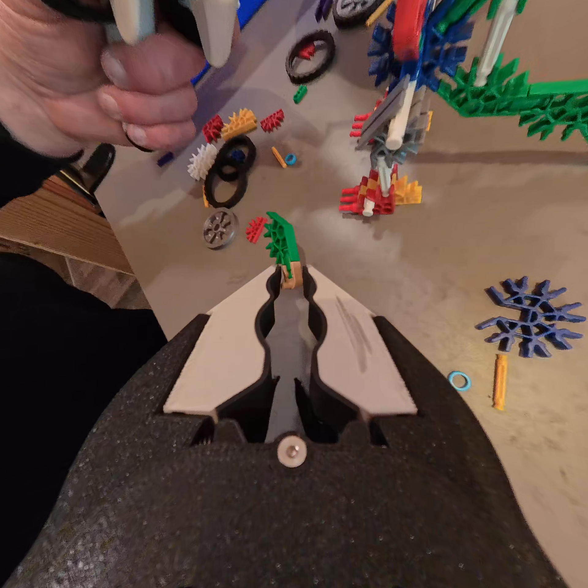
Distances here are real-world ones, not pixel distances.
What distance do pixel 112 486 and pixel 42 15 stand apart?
214 millimetres

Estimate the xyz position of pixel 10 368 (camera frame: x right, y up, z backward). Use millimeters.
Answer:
(-193, -50, -168)

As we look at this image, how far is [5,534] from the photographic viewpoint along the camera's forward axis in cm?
13.4

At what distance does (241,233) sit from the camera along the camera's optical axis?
213 mm

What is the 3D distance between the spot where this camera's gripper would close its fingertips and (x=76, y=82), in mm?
183

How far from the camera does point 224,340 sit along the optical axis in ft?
0.274

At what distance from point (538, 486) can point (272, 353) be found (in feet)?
0.474

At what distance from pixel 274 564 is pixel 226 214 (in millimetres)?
224

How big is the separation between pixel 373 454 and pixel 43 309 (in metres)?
0.285

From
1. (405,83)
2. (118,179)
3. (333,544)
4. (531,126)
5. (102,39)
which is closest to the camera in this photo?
(333,544)

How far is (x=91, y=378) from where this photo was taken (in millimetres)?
202

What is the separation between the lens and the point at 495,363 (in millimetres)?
121

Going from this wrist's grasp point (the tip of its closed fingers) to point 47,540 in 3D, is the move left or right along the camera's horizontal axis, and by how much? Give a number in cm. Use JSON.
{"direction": "left", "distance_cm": 4.3}

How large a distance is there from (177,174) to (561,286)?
327 millimetres

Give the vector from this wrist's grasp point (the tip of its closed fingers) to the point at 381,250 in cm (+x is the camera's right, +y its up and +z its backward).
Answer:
(5.5, 1.3, -0.5)

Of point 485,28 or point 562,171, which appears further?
point 485,28

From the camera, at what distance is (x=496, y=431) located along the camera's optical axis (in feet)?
0.379

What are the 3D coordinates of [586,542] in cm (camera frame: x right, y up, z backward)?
(11.5, -9.8, -9.7)

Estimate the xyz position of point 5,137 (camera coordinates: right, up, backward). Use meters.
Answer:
(-0.204, 0.110, -0.174)

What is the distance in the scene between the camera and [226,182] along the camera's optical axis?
0.236m

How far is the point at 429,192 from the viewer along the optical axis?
153mm

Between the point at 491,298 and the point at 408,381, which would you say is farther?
the point at 491,298

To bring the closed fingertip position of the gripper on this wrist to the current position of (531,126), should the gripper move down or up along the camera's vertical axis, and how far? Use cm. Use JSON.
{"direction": "up", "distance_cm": 6.4}

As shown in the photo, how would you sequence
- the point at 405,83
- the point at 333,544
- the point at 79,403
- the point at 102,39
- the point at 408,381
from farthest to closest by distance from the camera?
the point at 79,403
the point at 102,39
the point at 405,83
the point at 408,381
the point at 333,544

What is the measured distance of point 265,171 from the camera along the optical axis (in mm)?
217

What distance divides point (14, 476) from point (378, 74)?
28.9 cm

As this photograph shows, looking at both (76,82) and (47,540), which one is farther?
(76,82)
